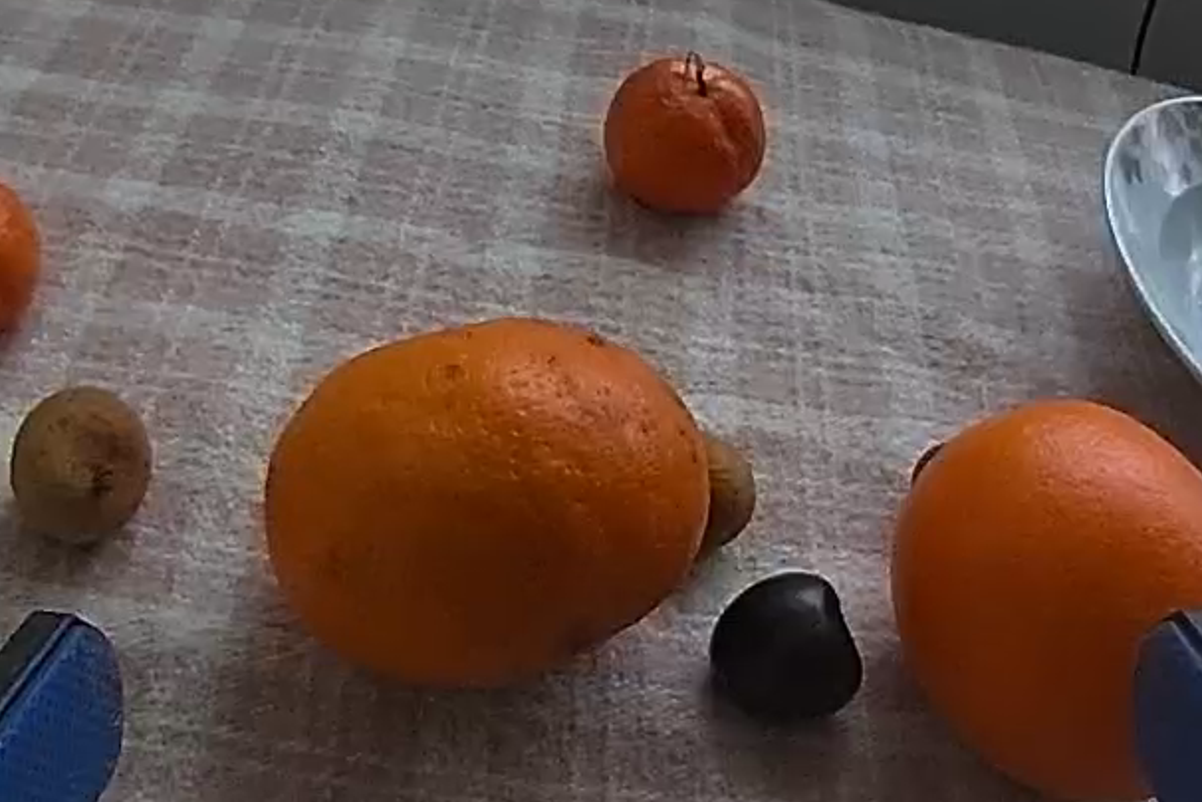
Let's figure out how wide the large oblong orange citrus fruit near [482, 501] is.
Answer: about 0.069 m
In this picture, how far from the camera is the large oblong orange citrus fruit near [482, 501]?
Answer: about 0.171 m
